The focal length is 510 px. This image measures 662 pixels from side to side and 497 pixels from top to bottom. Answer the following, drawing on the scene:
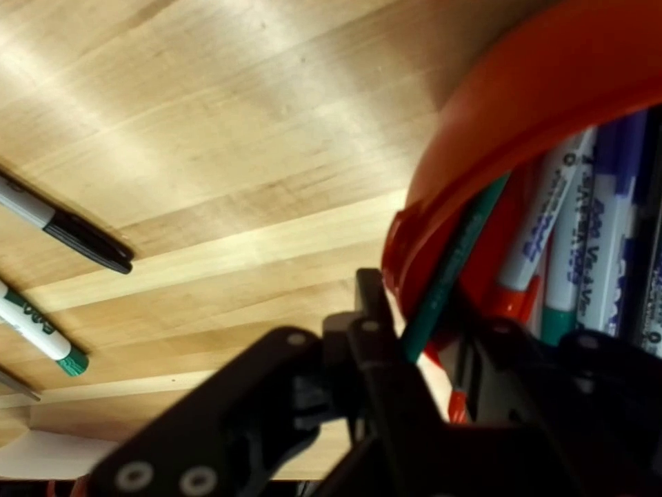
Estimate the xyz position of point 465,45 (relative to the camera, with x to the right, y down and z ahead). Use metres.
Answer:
(0.045, -0.067, 0.169)

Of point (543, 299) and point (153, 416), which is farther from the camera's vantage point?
point (153, 416)

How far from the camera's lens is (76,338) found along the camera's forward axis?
37.7cm

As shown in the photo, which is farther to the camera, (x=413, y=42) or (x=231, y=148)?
(x=231, y=148)

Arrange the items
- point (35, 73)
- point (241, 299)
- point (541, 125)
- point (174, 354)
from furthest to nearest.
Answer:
point (174, 354)
point (241, 299)
point (35, 73)
point (541, 125)

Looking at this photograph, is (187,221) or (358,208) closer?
(358,208)

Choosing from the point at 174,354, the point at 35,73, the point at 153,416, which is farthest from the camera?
the point at 153,416

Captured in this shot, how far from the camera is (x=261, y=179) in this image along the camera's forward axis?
0.742 ft

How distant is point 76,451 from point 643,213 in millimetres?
554

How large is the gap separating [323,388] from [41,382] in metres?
0.442

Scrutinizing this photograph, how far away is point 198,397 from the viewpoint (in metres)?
0.097

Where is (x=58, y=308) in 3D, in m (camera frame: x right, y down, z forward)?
(-0.187, 0.042, 0.343)

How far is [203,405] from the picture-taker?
0.312 feet

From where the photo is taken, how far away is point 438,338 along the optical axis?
16.2 centimetres

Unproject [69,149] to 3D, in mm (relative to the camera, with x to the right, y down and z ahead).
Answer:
(-118, -45, 226)

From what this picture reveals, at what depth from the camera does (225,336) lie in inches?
13.65

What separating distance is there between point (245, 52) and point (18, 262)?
0.714 feet

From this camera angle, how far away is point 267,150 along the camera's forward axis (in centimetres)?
21.3

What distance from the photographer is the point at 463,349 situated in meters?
0.137

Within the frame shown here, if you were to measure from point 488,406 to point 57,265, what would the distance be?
0.902 feet

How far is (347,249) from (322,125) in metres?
0.077

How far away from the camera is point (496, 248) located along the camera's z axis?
0.177 m

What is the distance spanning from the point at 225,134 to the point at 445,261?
108 mm
